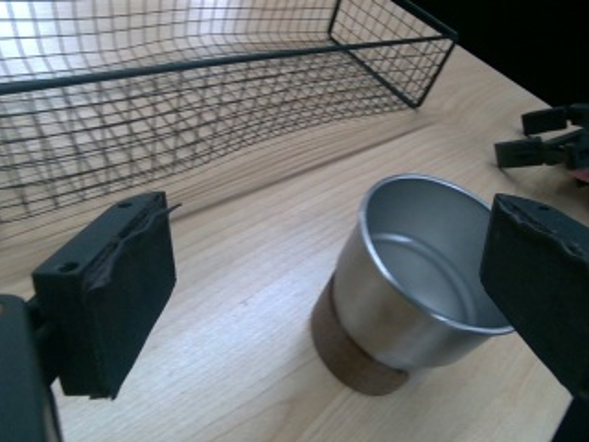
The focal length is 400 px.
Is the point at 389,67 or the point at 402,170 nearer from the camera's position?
the point at 402,170

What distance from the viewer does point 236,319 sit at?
204 millimetres

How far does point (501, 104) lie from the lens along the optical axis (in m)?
0.461

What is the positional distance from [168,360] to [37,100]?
206 mm

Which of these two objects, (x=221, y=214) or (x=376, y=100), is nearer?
(x=221, y=214)

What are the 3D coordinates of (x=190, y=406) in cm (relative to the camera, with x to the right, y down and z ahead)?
(-4.5, 8.0, 17.3)

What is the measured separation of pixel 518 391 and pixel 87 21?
1.407ft

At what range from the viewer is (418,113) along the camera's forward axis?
39.4 cm

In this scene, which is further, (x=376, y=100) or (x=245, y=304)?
(x=376, y=100)

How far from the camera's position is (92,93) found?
0.957 feet

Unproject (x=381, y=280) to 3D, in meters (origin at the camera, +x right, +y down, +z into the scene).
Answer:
(0.031, 0.021, 0.141)

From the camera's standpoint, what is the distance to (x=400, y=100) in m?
0.402

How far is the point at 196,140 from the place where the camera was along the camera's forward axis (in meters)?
0.283

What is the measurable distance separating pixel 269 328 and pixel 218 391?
4.0 cm

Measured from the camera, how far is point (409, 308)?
0.136 meters

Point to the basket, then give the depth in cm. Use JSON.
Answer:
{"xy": [172, 102], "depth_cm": 30.8}

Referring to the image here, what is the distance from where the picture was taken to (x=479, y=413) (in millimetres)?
203

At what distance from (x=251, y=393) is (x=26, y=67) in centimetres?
27.7
